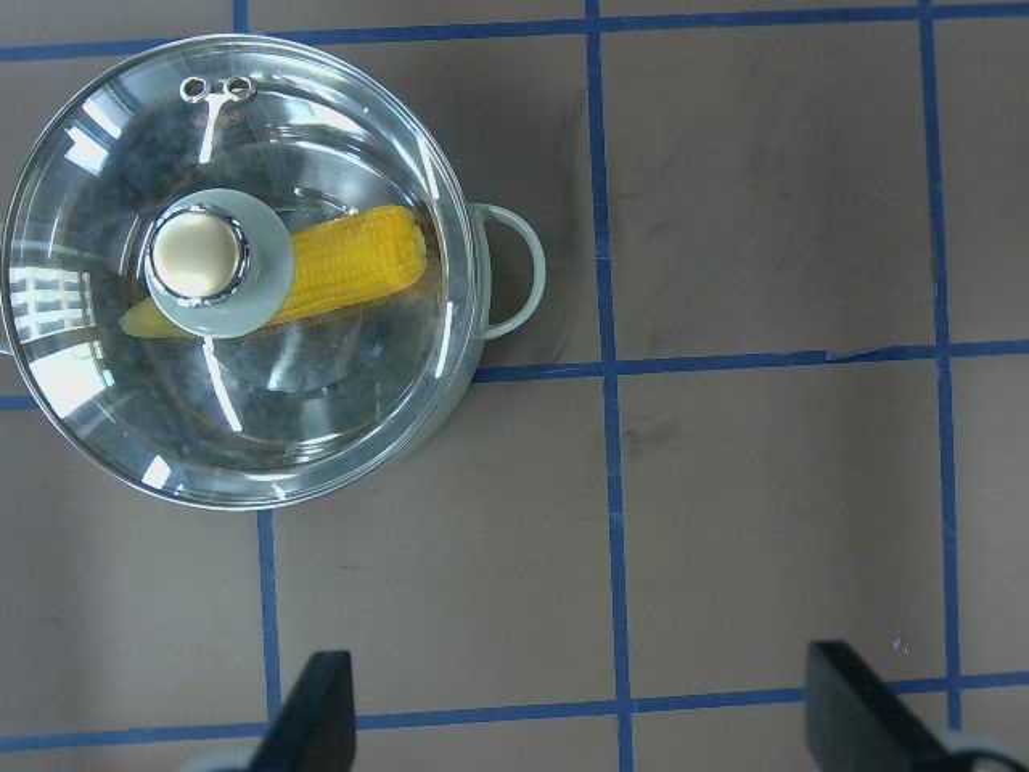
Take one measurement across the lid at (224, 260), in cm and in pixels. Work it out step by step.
True span ≈ 24.3 cm
Endpoints: (64, 105), (411, 442)
Span in pixels = √((411 − 64)² + (442 − 105)²) = 484 px
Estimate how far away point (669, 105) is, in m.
0.513
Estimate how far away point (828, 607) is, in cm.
52.5
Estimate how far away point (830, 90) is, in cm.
51.6
